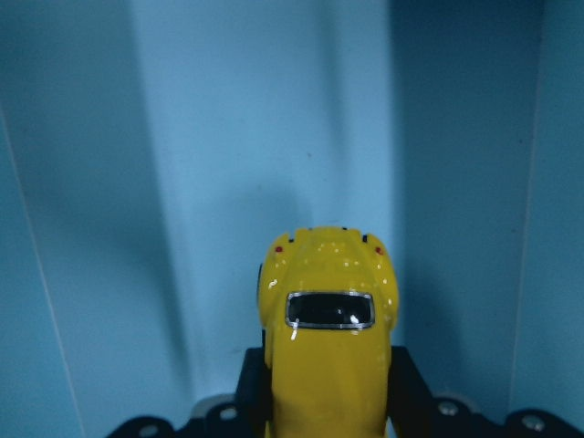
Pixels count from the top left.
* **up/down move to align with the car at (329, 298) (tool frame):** 0.041m up
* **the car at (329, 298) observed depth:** 0.116m
